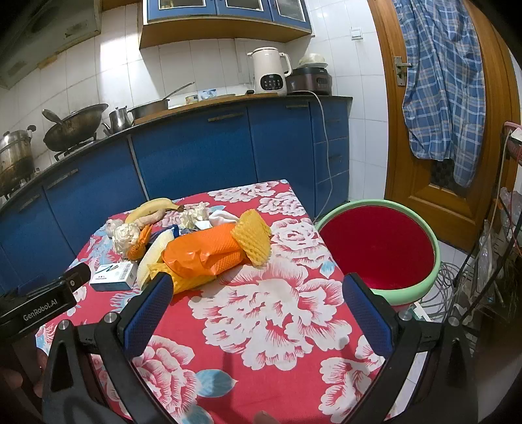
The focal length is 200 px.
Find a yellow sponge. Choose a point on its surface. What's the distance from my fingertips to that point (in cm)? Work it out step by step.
Where the fingertips would meet: pixel (261, 271), depth ≈ 12.9 cm
Yellow sponge: pixel (251, 231), depth ≈ 26.4 cm
Forward = object depth − fingertip depth = 26.4 − 12.9 = 13.5 cm
Right of the fingertips ≈ -1.2 cm
Down from the fingertips ≈ -1.6 cm
Total distance = √(forward² + right² + down²) = √(13.5² + (-1.2)² + (-1.6)²) = 13.6 cm
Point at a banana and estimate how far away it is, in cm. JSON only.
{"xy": [151, 206], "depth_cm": 45.6}
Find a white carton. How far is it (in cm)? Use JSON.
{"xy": [111, 277], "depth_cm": 24.6}
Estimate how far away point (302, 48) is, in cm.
109.4
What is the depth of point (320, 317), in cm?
18.4
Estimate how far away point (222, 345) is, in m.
0.17
